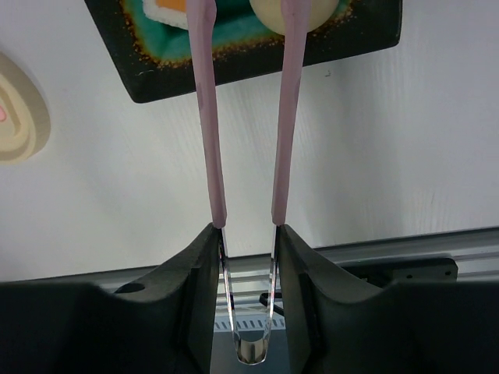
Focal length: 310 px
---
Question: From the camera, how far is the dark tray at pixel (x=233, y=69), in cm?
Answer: About 22.7 cm

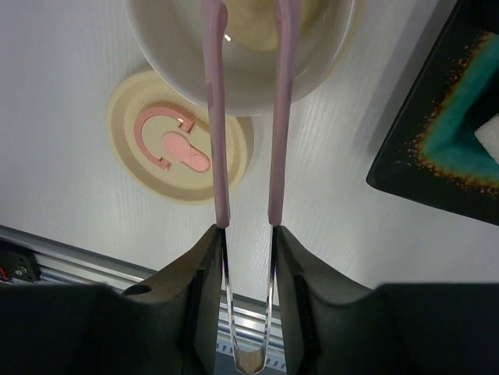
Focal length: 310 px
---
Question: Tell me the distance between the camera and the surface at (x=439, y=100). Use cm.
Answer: About 17.6 cm

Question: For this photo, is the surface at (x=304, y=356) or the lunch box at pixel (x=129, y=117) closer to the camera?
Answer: The surface at (x=304, y=356)

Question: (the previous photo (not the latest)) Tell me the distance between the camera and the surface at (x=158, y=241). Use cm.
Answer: About 37.7 cm

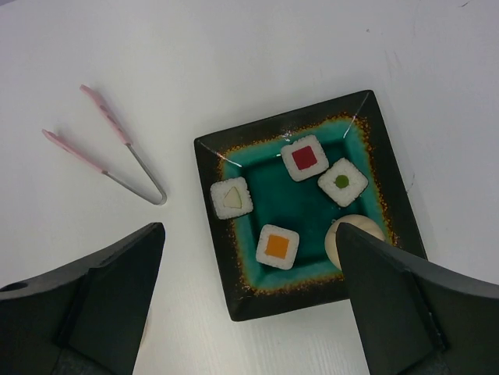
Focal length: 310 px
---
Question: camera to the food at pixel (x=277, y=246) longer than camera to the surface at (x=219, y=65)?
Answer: No

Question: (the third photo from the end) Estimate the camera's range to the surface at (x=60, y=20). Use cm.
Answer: About 24.3 cm

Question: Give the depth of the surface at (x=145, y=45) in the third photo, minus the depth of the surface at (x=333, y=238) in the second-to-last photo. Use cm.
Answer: 11.4 cm

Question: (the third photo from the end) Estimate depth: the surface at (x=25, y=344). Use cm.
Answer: About 3.0 cm

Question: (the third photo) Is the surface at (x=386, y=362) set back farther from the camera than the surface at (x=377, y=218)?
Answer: No

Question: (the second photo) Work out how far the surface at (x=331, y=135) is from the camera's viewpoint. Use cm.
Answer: About 22.3 cm

